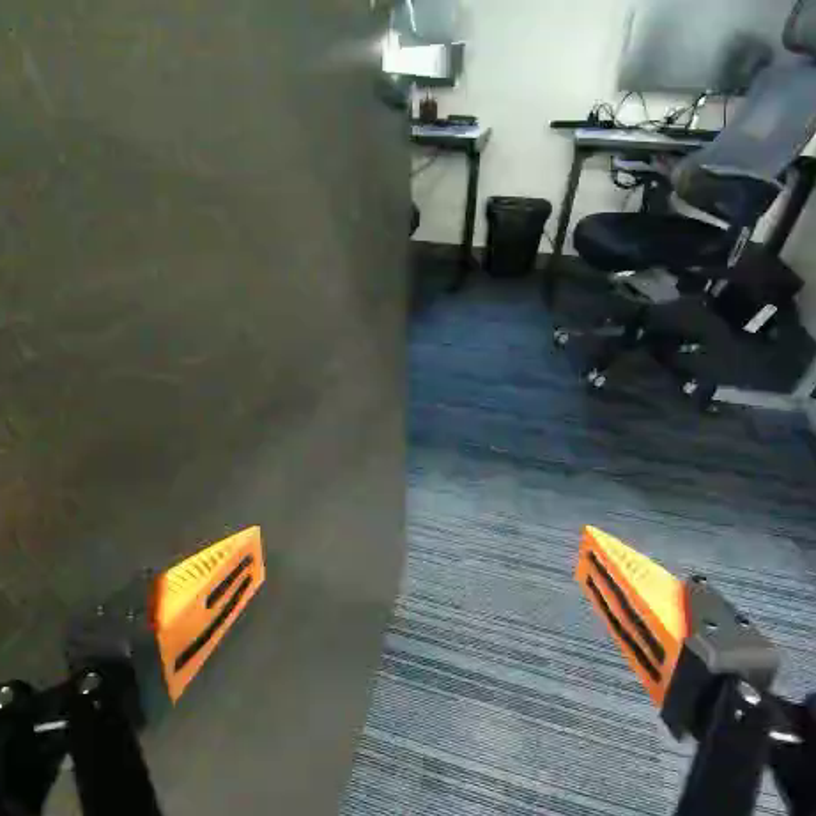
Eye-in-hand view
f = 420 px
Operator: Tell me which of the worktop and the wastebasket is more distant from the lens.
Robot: the wastebasket
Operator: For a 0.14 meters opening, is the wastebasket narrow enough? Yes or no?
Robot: no
